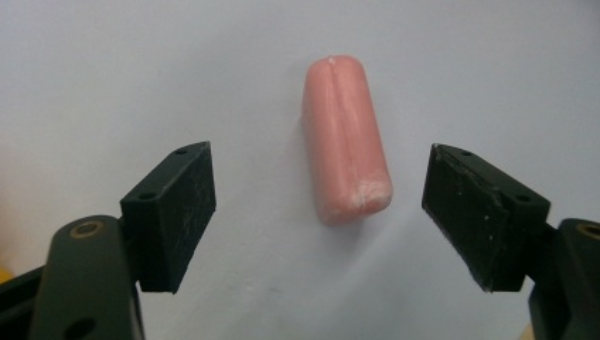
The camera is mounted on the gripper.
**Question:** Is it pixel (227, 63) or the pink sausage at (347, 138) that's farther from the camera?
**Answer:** Pixel (227, 63)

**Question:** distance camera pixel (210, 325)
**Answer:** 0.162 m

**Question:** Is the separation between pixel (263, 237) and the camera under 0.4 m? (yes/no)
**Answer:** Yes

